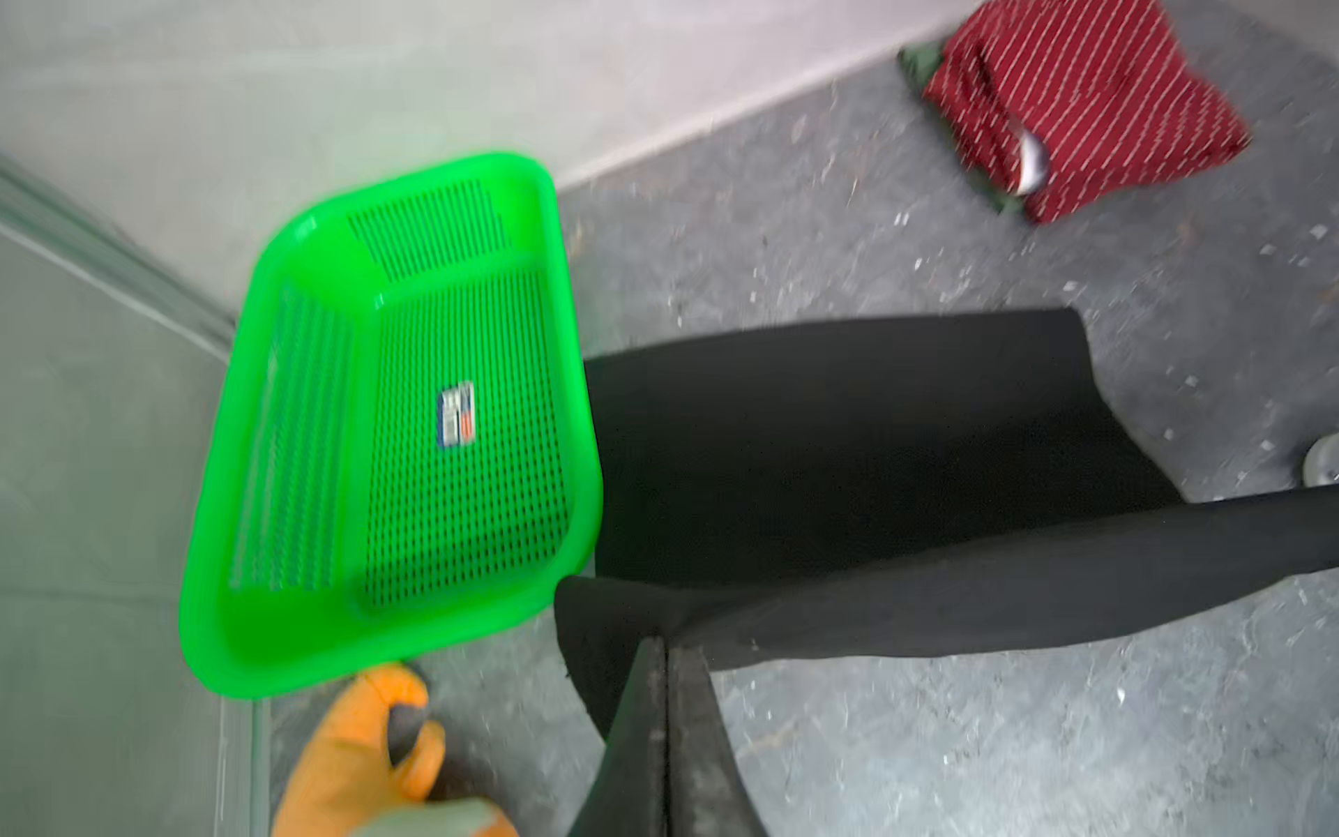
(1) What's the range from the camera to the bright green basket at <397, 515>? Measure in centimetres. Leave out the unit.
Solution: 39.3
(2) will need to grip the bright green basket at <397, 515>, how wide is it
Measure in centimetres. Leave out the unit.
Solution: 26.6
